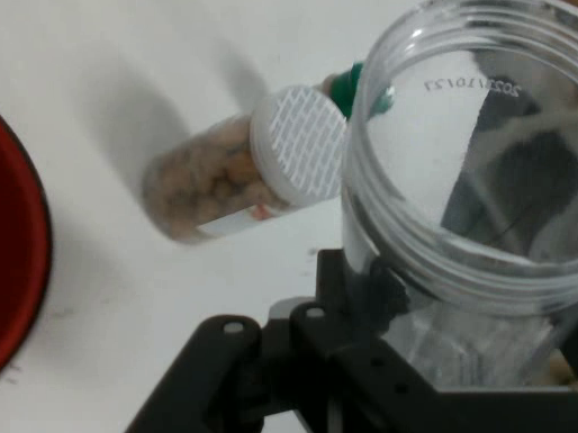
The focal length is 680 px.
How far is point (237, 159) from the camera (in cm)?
36.1
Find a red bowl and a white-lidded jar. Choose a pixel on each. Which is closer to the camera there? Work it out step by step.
Red bowl: pixel (12, 227), depth ≈ 30.8 cm
White-lidded jar: pixel (264, 164), depth ≈ 34.7 cm
Compare the depths: 30.8 < 34.7
Closer: red bowl
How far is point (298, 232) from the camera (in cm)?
50.7
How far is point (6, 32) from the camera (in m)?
0.381
